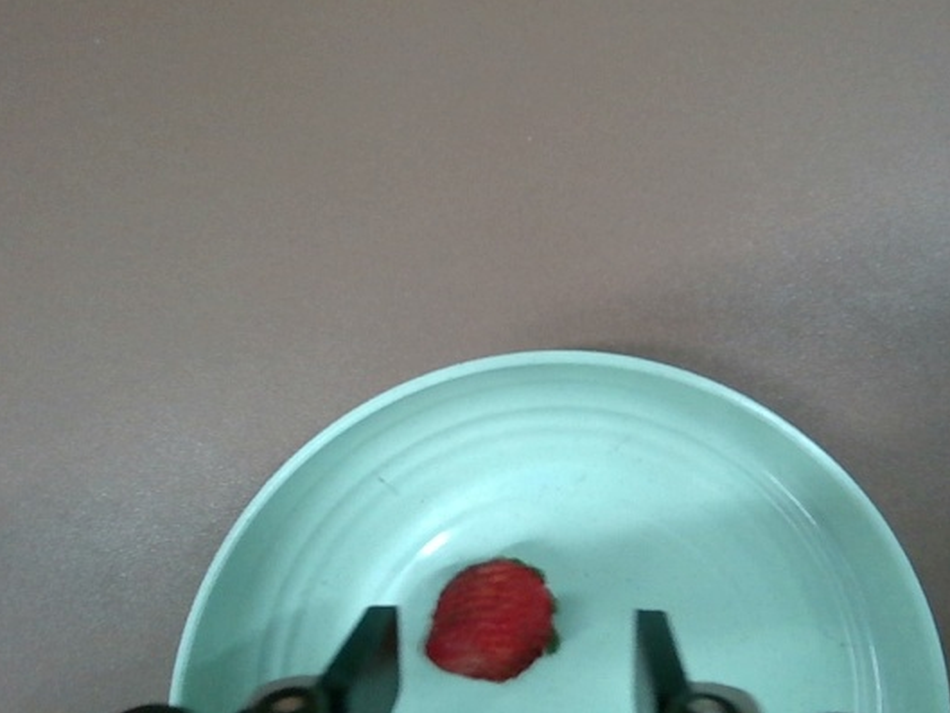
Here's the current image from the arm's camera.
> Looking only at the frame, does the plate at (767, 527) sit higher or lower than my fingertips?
higher
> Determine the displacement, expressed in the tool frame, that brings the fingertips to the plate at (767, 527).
right by 2.7 in / up by 1.0 in / forward by 1.2 in
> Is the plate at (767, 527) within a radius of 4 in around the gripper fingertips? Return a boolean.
true
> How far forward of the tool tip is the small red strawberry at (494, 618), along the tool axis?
0.2 in
